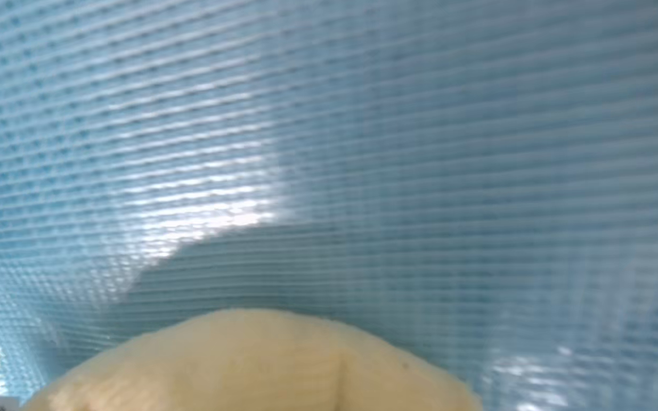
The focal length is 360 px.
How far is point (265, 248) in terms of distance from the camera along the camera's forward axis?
0.250ft

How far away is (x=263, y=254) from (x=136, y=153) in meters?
0.034

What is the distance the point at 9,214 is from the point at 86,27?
50 millimetres

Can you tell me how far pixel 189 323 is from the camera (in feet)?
0.220

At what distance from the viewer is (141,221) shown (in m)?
0.075

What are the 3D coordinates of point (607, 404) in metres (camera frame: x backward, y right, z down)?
(-0.085, 0.057, 0.039)

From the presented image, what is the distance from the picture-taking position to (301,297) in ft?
0.265

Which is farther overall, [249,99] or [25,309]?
[25,309]

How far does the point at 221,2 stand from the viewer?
2.43 inches

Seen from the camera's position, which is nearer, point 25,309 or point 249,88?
point 249,88

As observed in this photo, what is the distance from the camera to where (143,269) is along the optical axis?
0.259ft

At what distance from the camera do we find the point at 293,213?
7.4 centimetres

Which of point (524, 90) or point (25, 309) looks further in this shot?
point (25, 309)

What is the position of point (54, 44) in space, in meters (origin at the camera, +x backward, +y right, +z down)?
(-0.063, -0.053, -0.030)

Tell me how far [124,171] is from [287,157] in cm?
3.6

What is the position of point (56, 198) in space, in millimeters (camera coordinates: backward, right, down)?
(-74, -64, -2)

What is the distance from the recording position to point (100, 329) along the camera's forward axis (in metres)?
0.086

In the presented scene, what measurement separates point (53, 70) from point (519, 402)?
0.394 feet

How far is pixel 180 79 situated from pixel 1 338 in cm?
10.1

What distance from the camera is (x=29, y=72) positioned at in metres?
0.065

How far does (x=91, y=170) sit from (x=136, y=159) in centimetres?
1.2
